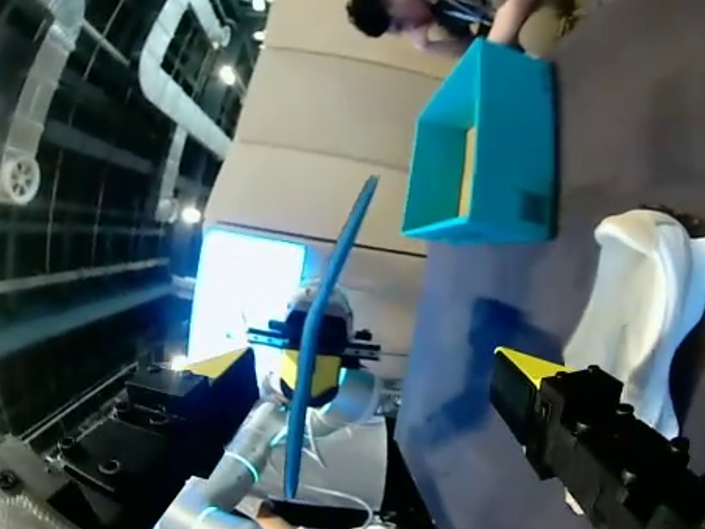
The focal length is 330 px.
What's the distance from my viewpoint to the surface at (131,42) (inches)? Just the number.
119.2
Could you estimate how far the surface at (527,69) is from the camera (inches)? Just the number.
15.5
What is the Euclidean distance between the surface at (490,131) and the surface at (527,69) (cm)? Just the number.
15.1
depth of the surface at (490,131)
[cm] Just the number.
39.1
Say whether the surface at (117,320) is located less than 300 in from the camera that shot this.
Yes.
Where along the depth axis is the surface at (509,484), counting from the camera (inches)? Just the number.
14.9
